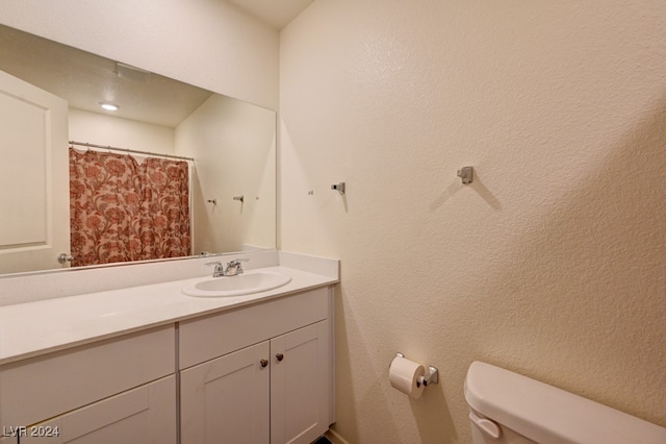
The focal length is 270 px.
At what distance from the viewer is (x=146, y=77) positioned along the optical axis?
1.31m

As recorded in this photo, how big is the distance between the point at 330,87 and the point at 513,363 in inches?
56.8

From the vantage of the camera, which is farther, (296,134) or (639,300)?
(296,134)

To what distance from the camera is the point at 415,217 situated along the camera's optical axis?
1.09 m

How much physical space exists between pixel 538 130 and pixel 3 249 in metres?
1.90

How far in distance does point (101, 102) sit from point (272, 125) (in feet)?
2.87

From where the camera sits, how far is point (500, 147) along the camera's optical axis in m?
0.87

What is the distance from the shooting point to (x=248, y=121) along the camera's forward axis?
1.70 meters

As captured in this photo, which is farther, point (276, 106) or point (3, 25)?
point (276, 106)

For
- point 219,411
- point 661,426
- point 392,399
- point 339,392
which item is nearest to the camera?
point 661,426

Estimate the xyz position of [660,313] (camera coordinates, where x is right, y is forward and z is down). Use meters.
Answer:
(0.78, 0.63, 0.22)

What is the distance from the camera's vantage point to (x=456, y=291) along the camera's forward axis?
98 centimetres

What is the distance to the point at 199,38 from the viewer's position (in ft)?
4.78

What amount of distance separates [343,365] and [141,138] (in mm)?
1550

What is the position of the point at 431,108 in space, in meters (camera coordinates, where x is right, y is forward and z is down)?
(0.38, 1.04, -0.44)

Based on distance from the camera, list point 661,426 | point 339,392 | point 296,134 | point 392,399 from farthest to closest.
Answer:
point 296,134, point 339,392, point 392,399, point 661,426

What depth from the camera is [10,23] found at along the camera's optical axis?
101 cm

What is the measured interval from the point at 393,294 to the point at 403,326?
5.4 inches

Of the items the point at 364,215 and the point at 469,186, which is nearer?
the point at 469,186

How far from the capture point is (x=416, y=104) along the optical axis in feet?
3.56

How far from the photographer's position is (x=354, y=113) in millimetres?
1323

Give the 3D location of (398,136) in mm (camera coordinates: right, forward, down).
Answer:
(280, 1148, -369)

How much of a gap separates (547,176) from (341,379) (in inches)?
50.4
